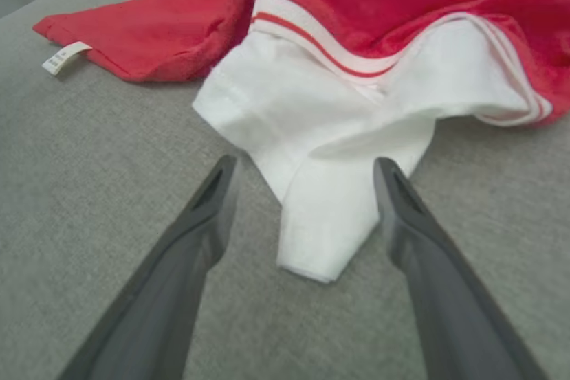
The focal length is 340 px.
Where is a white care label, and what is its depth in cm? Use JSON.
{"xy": [53, 64], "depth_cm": 21.6}
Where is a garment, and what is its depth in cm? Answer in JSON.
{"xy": [335, 36], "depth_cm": 15.4}
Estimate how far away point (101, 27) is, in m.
0.237
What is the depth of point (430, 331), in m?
0.066
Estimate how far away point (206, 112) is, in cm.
13.3
